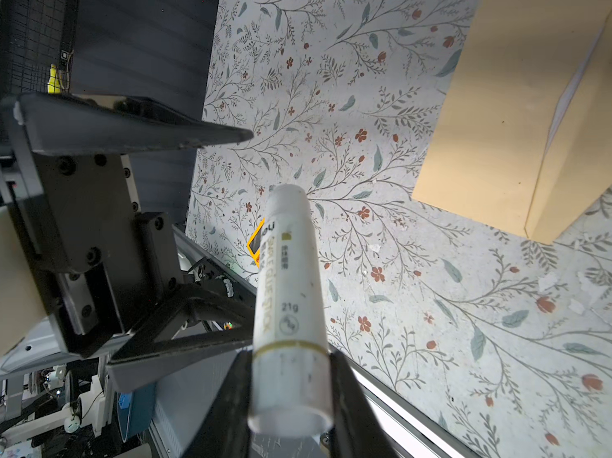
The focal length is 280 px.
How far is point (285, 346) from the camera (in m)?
0.079
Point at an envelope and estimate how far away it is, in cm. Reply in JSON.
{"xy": [575, 81], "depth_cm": 22.9}
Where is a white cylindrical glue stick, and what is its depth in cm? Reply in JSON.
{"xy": [291, 381], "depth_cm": 7.2}
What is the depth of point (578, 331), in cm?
22.2
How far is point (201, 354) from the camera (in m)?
0.137
